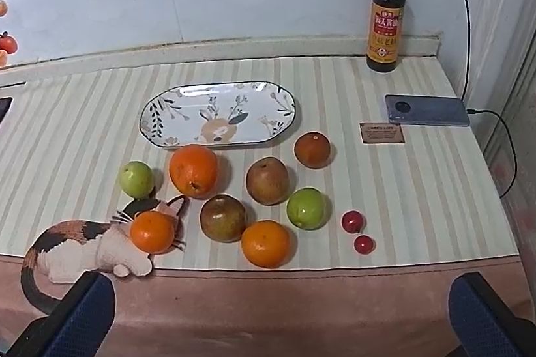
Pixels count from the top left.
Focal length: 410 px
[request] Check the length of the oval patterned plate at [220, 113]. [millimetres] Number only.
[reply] 279
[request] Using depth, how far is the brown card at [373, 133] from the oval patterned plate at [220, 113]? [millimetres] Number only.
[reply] 273
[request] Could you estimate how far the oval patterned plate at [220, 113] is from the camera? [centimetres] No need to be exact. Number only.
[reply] 72
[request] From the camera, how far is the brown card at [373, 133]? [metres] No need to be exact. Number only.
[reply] 0.69
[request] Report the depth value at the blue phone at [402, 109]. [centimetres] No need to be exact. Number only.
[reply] 71
